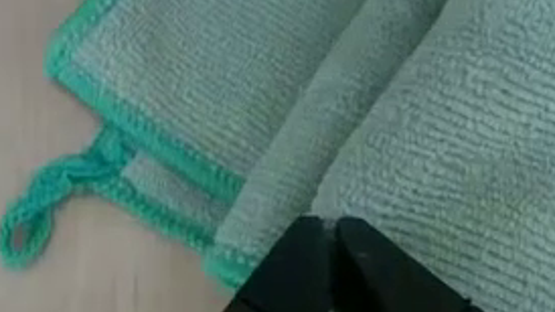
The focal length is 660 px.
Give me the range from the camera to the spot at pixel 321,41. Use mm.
I'd say 157 mm.
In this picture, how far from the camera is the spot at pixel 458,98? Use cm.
Approximately 12.4 cm.
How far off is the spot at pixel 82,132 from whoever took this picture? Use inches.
Roughly 5.9 in from the viewpoint.
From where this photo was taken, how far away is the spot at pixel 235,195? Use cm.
14.5 cm from the camera.
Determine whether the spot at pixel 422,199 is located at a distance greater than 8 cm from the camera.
Yes
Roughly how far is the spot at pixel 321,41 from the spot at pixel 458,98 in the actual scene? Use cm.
My estimate is 4.4 cm.
